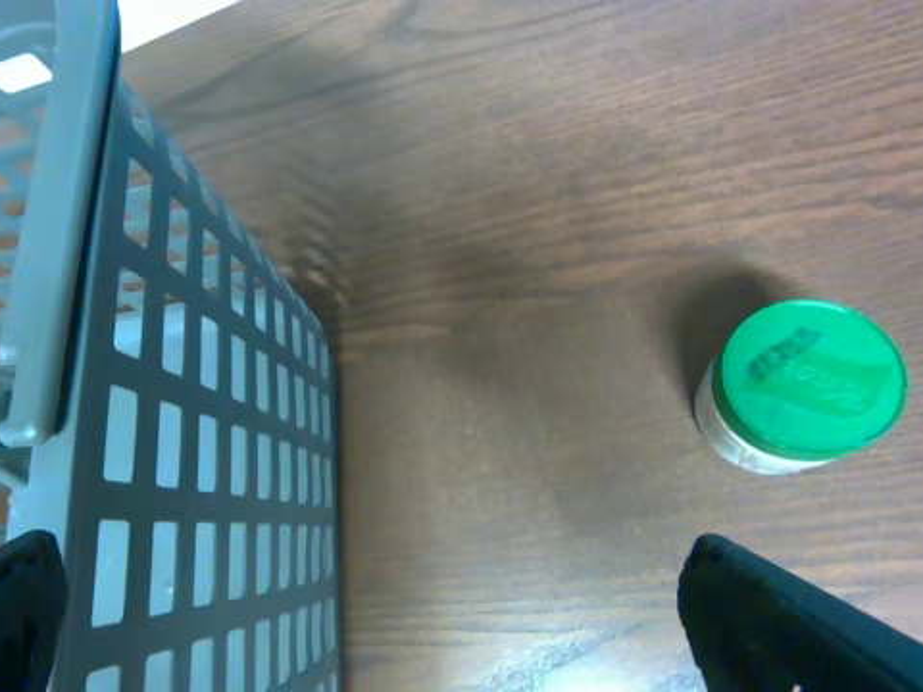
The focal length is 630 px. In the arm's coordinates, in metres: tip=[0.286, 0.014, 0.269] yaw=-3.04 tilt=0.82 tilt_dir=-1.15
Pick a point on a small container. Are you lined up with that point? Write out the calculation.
Small container: at (802, 391)
Where the gripper would land if lowered vertically: (529, 557)
Error right in the image: about 0.120 m
Error up in the image: about 0.065 m
Image right, in the arm's axes = (cos(yaw), sin(yaw)) = (cos(-3.04), sin(-3.04)) = (-0.995, -0.101)
Image up, in the arm's axes = (-sin(yaw), cos(yaw)) = (0.101, -0.995)
Move = error right * image right + error up * image up = 0.120 * (-0.995, -0.101) + 0.065 * (0.101, -0.995) = (-0.113, -0.077) m
Target = tip + move = (0.286, 0.014) + (-0.113, -0.077) = (0.173, -0.063) m
Distance to move = sqrt((-0.113)^2 + (-0.077)^2) = 0.137 m
Lined up (within 0.02 m)? 0.137 >= 0.02, so no
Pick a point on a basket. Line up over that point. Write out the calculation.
Basket: at (72, 387)
Where the gripper would land if lowered vertically: (529, 557)
Error right in the image: about -0.070 m
Error up in the image: about 0.035 m
Image right, in the arm's axes = (cos(yaw), sin(yaw)) = (cos(-3.04), sin(-3.04)) = (-0.995, -0.101)
Image up, in the arm's axes = (-sin(yaw), cos(yaw)) = (0.101, -0.995)
Move = error right * image right + error up * image up = -0.070 * (-0.995, -0.101) + 0.035 * (0.101, -0.995) = (0.073, -0.028) m
Target = tip + move = (0.286, 0.014) + (0.073, -0.028) = (0.359, -0.014) m
Distance to move = sqrt(0.073^2 + (-0.028)^2) = 0.078 m
Lined up before moving (within 0.02 m)? 0.078 >= 0.02, so no
